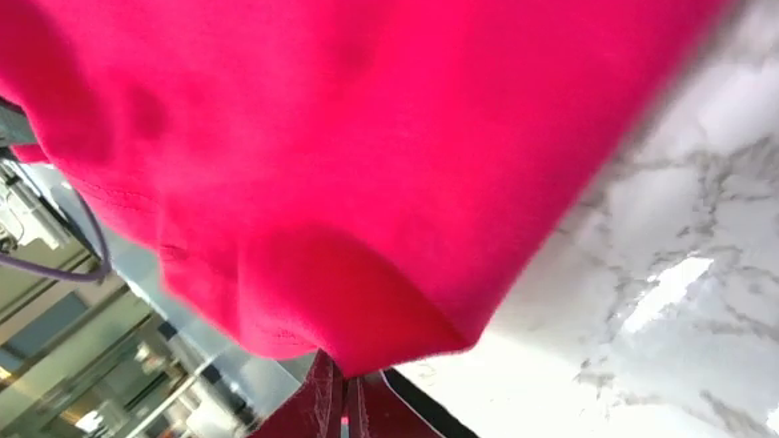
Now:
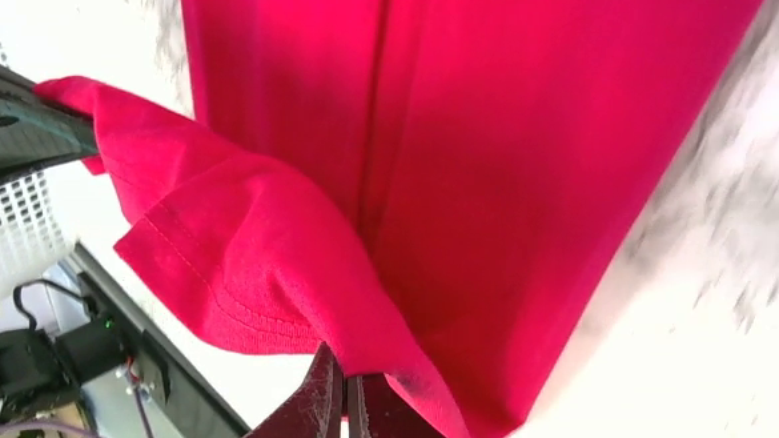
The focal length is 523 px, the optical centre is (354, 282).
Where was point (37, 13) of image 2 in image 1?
out of view
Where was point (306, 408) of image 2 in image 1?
on the gripper
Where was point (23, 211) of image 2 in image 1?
out of view
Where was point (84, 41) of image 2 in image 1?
out of view
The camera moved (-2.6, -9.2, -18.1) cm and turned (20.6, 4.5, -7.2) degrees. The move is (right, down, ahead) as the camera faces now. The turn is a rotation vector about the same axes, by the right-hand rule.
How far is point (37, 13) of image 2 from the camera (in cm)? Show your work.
In image 1: out of view, so can't triangulate
Depth by eye ≈ 42.0 cm
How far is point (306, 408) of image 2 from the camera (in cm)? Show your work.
In image 1: it moves with the camera, so can't triangulate
Depth by eye ≈ 9.6 cm
